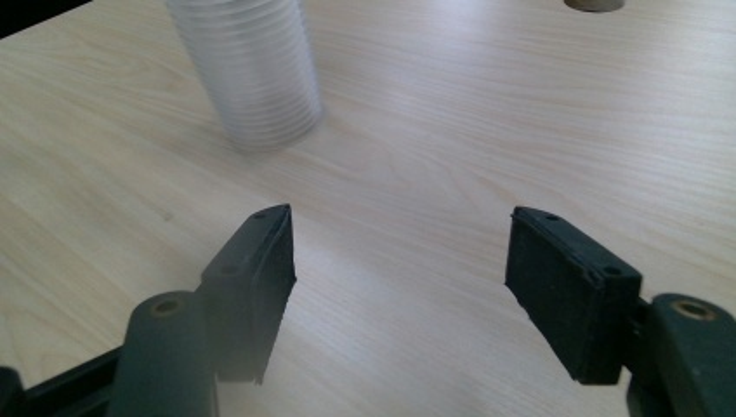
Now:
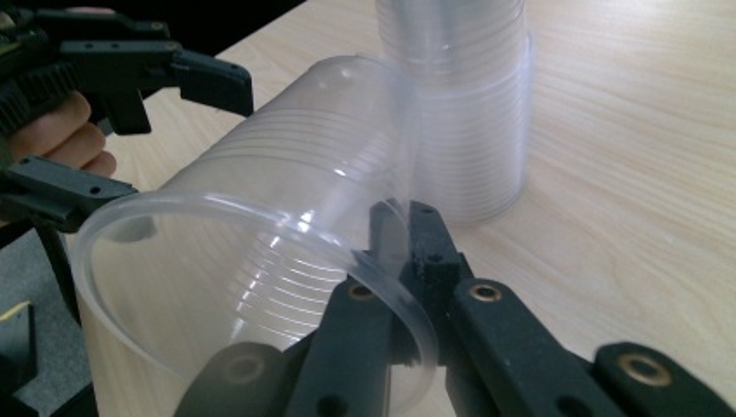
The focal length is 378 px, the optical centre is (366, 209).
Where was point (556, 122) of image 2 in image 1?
[350, 69]
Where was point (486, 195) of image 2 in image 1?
[283, 114]
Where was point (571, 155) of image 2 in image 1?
[361, 90]
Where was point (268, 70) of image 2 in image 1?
[73, 47]
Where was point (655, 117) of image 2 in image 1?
[421, 60]
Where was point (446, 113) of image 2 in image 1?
[220, 21]
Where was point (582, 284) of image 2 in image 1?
[366, 175]
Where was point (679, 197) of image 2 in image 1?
[436, 108]
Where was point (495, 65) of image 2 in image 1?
out of view
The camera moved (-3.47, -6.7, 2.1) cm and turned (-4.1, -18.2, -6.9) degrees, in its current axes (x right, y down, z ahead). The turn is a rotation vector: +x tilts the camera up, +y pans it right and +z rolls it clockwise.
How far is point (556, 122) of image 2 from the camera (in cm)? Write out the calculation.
Match in image 1: (350, 69)
Lens distortion: small
With the camera's turn undone = (350, 69) rotated by (4.1, 18.2, 6.9) degrees = (494, 36)
Parallax in y = 36 - 122 = -86 px
Pixels from centre = 36 - 209 = -173 px
Depth = (focal length × move down - pixels from centre × move ahead) / parallax = (378 × (-6.7) - (-173) × 2.1) / (-86) = (-2532.6 - (-363.3)) / (-86) = -2169.3 / (-86) = 25.2 cm
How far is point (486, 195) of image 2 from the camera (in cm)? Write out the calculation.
Match in image 1: (283, 114)
Lens distortion: small
With the camera's turn undone = (283, 114) rotated by (4.1, 18.2, 6.9) degrees = (418, 84)
Parallax in y = 84 - 195 = -111 px
Pixels from centre = 84 - 209 = -125 px
Depth = (focal length × move down - pixels from centre × move ahead) / parallax = (378 × (-6.7) - (-125) × 2.1) / (-111) = (-2532.6 - (-262.5)) / (-111) = -2270.1 / (-111) = 20.5 cm
